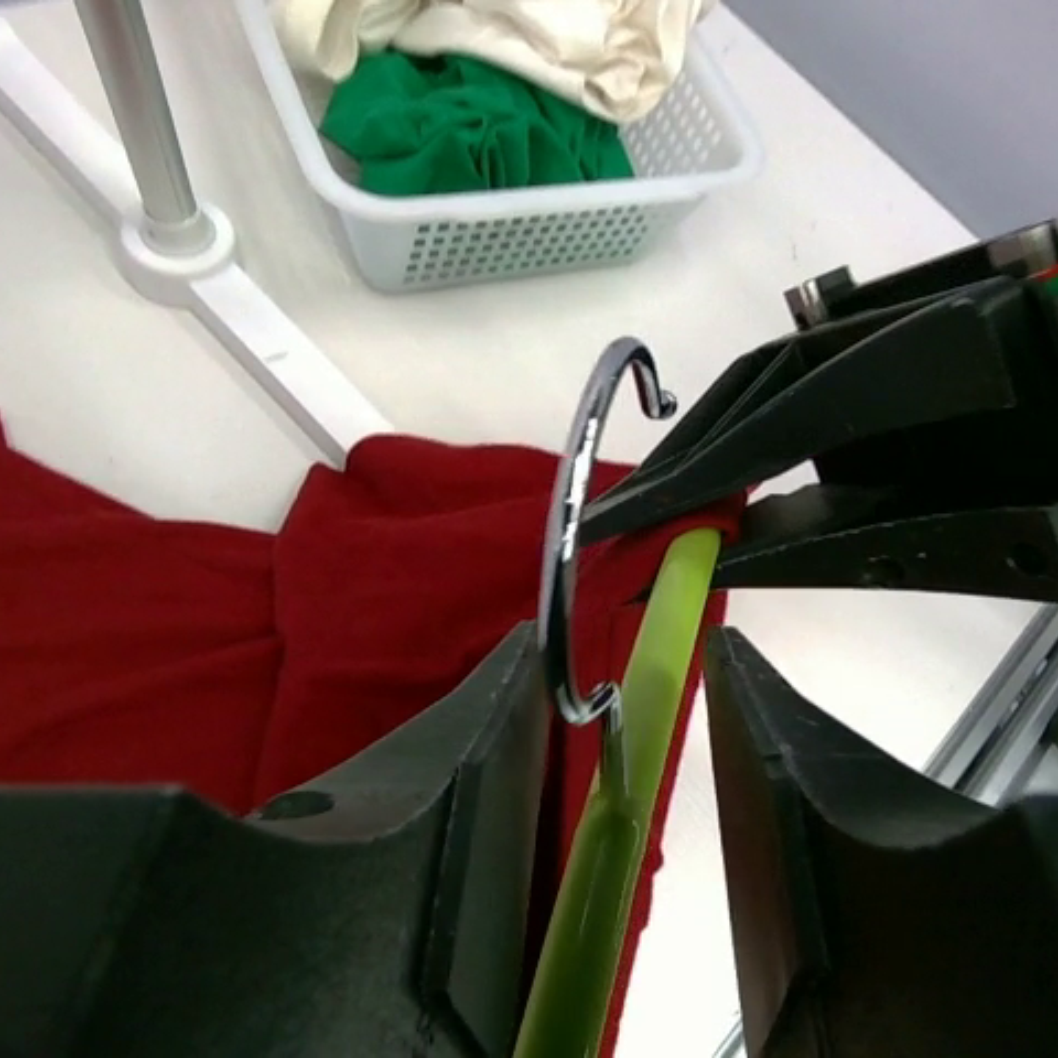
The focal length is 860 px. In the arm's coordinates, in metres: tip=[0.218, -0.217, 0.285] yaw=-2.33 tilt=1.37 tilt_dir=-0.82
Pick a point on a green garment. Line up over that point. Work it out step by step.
Green garment: pixel (433, 126)
Going straight down, the gripper lands at: (616, 668)
Offset right in the image ~ -0.061 m
Offset up in the image ~ 0.343 m
Image right, in the arm's axes = (cos(yaw), sin(yaw)) = (cos(-2.33), sin(-2.33)) = (-0.688, -0.725)
Image up, in the arm's axes = (-sin(yaw), cos(yaw)) = (0.725, -0.688)
Move = offset right * image right + offset up * image up = -0.061 * (-0.688, -0.725) + 0.343 * (0.725, -0.688) = (0.291, -0.192) m
Target = tip + move = (0.218, -0.217) + (0.291, -0.192) = (0.509, -0.409) m
Distance to move = sqrt(0.291**2 + (-0.192)**2) = 0.349 m
Lined up before the move (within 0.02 m)? 0.349 >= 0.02, so no
